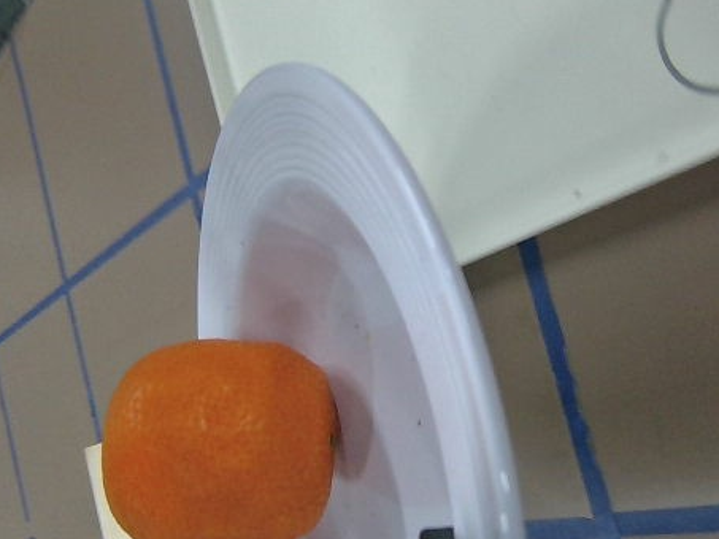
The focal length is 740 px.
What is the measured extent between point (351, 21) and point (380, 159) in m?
0.248

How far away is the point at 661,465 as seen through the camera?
0.266 metres

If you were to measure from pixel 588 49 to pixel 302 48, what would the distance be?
0.177m

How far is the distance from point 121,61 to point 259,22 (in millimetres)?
207

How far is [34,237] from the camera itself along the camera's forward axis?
30.64 inches

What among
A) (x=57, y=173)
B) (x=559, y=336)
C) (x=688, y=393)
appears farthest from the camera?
(x=57, y=173)

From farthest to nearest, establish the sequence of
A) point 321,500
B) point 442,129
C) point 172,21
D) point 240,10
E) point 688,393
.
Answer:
point 172,21
point 240,10
point 442,129
point 688,393
point 321,500

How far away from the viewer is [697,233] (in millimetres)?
251

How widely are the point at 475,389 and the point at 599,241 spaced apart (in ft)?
0.569

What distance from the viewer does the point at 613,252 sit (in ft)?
0.907

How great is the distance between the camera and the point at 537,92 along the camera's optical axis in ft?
0.946

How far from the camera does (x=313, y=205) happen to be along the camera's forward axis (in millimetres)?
190

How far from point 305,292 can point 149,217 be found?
393 mm

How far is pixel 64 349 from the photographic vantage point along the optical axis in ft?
2.448

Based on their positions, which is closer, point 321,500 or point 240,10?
point 321,500

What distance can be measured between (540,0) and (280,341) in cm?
16.4

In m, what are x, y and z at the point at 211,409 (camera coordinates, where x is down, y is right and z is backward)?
(0.043, -0.045, -0.228)

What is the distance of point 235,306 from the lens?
25.0cm

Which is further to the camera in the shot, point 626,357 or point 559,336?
point 559,336

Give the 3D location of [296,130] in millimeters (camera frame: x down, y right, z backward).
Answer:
(-32, -15, -176)

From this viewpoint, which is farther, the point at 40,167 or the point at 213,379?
the point at 40,167

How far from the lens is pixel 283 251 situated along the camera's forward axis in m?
0.218

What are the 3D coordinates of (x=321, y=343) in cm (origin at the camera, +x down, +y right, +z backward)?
(2.3, -1.2, -22.8)
